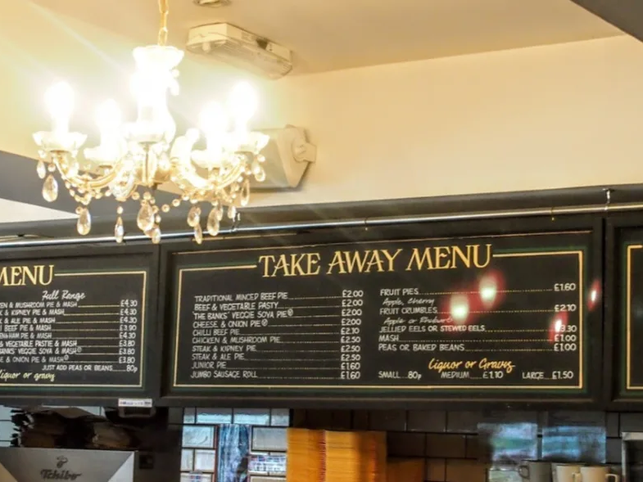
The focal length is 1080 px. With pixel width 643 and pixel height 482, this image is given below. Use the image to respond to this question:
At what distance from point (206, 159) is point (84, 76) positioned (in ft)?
4.19

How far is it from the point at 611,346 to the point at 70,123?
2170mm

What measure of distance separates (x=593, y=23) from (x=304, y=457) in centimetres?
197

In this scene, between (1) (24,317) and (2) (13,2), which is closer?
(2) (13,2)

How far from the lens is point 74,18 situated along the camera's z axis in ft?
12.5

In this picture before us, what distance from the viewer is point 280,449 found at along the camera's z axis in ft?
14.8

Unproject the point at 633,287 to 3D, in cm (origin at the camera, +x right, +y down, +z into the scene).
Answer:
(105, 16, 365)

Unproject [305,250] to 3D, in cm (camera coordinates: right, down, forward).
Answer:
(-6, 4, 427)

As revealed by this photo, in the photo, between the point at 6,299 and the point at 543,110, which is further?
the point at 6,299

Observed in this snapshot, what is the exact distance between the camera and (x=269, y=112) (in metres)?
4.45

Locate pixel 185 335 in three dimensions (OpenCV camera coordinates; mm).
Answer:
(-562, 392, 4485)

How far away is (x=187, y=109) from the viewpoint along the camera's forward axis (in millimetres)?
4364

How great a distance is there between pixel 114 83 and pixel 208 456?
167 centimetres

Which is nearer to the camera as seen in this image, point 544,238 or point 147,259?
point 544,238

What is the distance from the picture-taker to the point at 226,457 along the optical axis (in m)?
4.65

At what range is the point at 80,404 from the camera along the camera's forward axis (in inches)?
182

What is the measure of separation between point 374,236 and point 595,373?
3.21 ft

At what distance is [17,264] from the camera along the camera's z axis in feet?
16.3

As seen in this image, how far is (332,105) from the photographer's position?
436cm

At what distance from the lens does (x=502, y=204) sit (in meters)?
3.95

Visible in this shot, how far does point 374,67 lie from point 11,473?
2.49m
